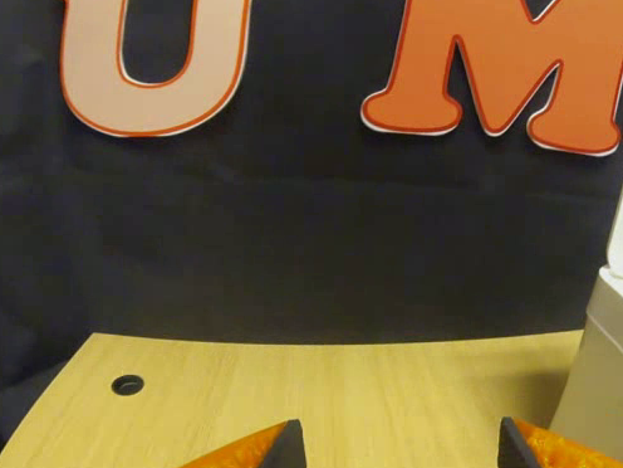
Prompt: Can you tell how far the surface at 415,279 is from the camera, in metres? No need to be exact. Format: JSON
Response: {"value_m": 0.49}

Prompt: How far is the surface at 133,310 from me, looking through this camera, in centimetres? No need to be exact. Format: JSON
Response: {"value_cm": 53}

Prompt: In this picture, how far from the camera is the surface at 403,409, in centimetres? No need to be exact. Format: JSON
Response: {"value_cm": 45}

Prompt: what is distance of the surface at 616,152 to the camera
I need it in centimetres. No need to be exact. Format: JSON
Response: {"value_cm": 42}

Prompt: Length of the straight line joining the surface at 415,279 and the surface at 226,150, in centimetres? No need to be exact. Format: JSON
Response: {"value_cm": 29}

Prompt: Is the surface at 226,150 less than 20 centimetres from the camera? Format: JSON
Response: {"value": false}

